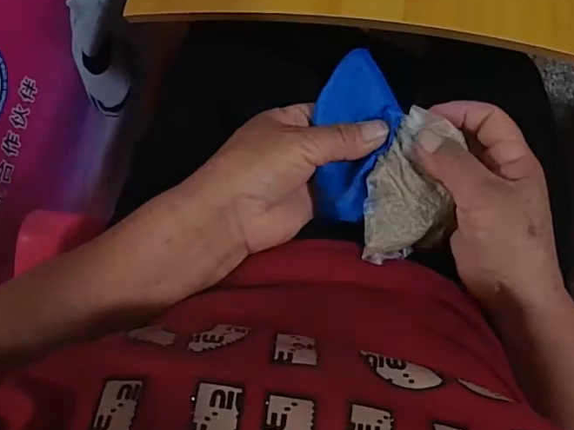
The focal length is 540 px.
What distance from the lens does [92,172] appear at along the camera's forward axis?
0.614 metres

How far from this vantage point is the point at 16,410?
6.24 inches

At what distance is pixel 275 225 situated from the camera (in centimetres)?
29.4

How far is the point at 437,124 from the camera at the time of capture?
0.278 metres

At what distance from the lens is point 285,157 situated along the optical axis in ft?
0.907

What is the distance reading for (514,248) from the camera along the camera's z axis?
0.248 metres

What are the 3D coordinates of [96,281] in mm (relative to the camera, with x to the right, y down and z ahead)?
(-98, 33, 264)

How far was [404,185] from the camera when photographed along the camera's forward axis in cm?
28.6

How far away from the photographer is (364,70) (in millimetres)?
289

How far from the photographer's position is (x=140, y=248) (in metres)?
0.267

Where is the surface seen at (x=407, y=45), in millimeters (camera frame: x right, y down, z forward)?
(173, -247, 732)

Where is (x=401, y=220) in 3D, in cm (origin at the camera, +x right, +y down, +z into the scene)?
(6.2, 0.2, 28.8)
